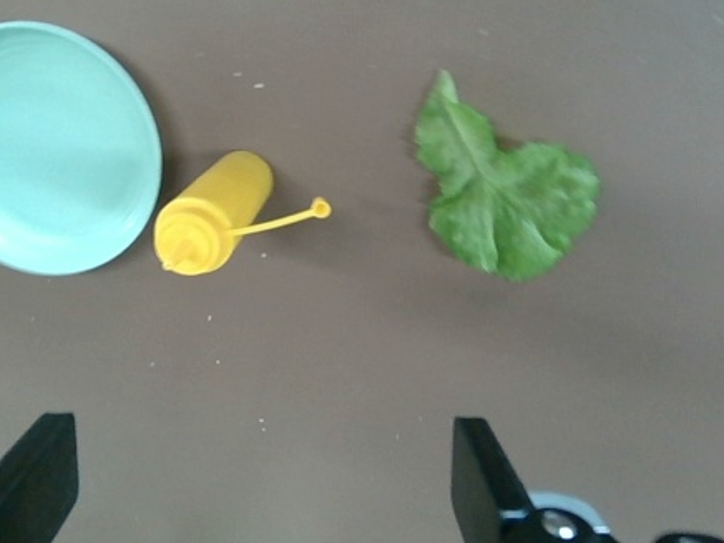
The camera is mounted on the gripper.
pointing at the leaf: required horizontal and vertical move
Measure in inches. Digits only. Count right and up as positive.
6.3, 0.9
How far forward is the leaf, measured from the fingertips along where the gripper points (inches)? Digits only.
12.7
